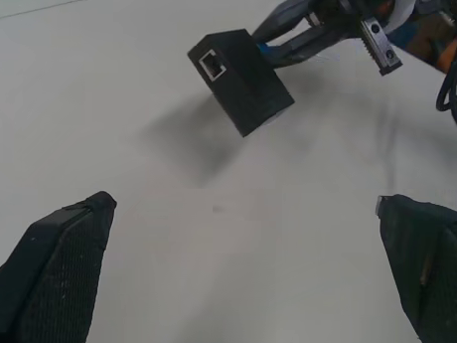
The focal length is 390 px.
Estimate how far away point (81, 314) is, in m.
0.08
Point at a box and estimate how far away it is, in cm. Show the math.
Pixel: (240, 83)
Endpoints: (211, 34), (268, 118)
Apparent span = sqrt((268 - 211)^2 + (118 - 34)^2) = 102 px
Actual span: about 5.7 cm
Depth = focal length * actual span / apparent span = 390 * 5.7 / 102 = 21.8 cm
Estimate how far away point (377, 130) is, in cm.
37.0
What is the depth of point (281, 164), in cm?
28.7
